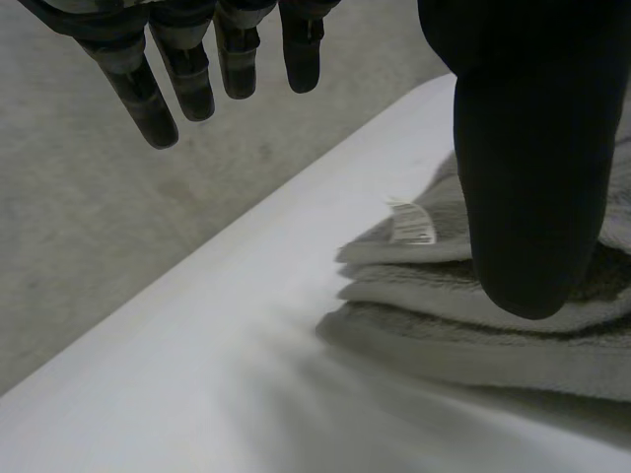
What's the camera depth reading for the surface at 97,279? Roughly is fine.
About 582 mm.
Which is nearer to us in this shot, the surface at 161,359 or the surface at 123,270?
The surface at 161,359.
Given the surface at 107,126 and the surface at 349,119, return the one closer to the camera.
The surface at 107,126.
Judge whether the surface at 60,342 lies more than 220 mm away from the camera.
Yes.
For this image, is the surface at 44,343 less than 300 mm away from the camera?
No.
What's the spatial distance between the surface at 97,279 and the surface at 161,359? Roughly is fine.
About 258 mm.
